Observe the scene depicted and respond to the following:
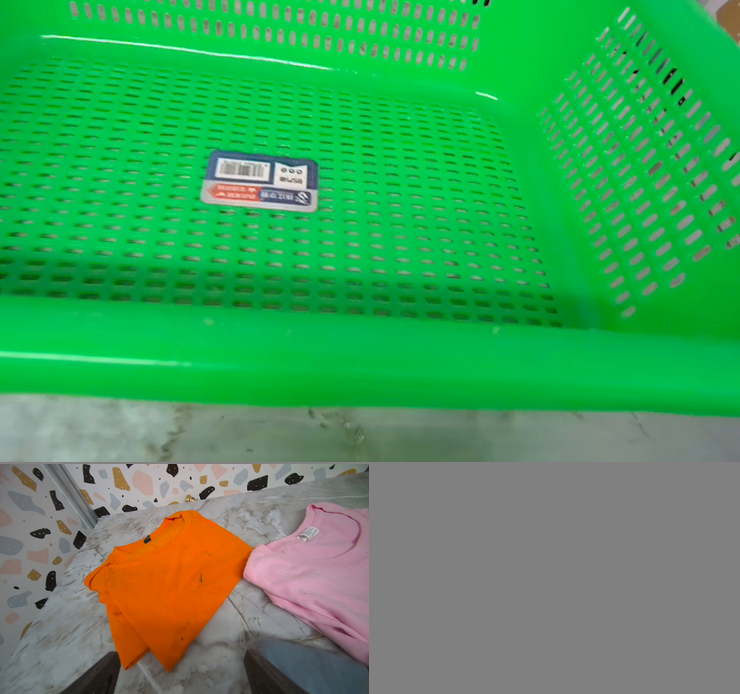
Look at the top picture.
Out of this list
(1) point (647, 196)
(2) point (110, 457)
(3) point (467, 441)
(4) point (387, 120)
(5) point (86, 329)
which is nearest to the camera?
(5) point (86, 329)

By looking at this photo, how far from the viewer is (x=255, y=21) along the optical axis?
280 mm

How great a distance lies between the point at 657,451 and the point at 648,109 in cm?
13.9

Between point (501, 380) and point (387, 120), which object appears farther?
point (387, 120)

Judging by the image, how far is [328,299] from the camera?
20.1 cm

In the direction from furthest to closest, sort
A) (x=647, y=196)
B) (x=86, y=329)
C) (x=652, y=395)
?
(x=647, y=196), (x=652, y=395), (x=86, y=329)

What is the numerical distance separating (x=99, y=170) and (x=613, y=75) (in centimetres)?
25.6

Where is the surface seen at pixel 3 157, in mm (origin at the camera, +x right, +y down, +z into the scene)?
(-170, -31, 214)

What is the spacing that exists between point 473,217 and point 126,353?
19.7cm

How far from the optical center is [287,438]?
0.17 meters

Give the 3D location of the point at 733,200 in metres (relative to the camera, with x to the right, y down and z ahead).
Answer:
(0.132, -0.010, 0.180)

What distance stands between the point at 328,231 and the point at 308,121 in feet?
0.25

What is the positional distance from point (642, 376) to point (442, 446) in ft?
0.32

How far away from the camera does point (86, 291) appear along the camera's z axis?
0.593 feet

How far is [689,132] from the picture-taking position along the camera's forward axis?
0.665ft

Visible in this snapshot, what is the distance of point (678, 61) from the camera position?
0.702ft

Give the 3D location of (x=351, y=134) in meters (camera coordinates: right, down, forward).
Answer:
(-0.011, -0.051, 0.271)

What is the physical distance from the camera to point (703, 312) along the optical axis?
0.590 ft

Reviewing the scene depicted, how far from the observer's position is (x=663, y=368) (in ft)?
0.33

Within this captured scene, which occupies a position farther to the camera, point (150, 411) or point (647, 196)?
point (647, 196)

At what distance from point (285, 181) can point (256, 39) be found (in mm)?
101

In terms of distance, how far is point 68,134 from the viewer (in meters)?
0.23

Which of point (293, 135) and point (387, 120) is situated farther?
point (387, 120)
